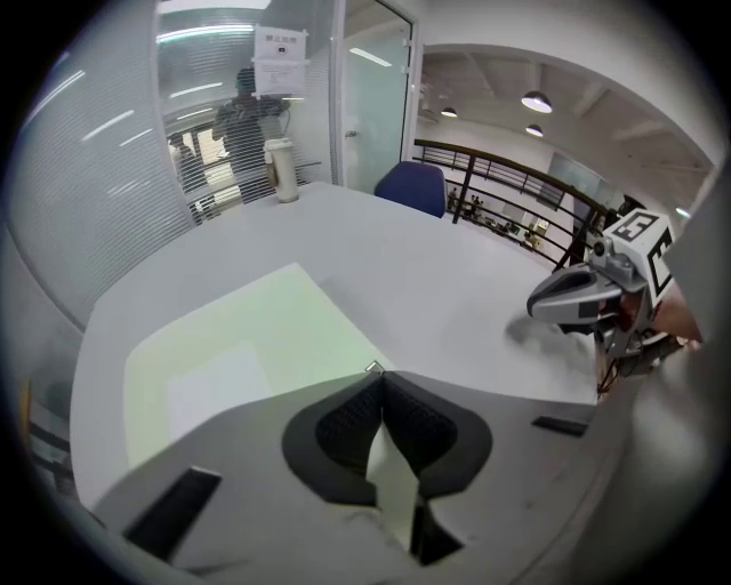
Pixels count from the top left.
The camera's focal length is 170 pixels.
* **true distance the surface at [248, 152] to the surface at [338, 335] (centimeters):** 120.8
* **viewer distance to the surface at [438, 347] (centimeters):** 17.7
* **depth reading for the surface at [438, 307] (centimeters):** 21.6
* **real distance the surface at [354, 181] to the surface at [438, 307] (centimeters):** 157.8
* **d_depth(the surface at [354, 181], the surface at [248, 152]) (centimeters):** 71.1
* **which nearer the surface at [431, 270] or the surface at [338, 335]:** surface at [338, 335]
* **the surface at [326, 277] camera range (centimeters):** 24.8
